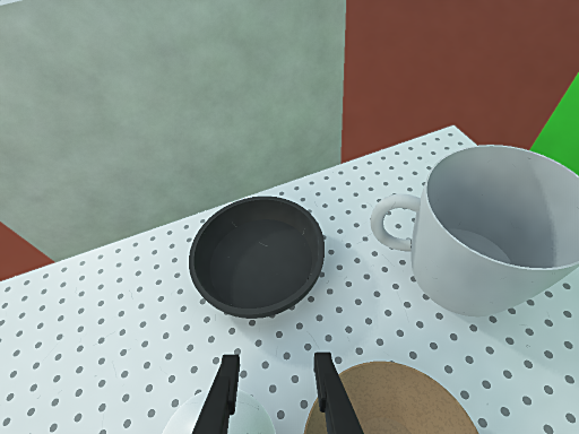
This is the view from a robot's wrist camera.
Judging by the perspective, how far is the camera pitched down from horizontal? 52 degrees.
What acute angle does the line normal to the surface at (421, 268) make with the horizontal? 8 degrees.
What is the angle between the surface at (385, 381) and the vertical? 48 degrees.
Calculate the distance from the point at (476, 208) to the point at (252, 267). 195 mm.
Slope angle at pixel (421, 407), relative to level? 41 degrees.
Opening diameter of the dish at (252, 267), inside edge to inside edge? 104 mm.
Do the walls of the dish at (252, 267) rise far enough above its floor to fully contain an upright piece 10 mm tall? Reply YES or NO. YES.
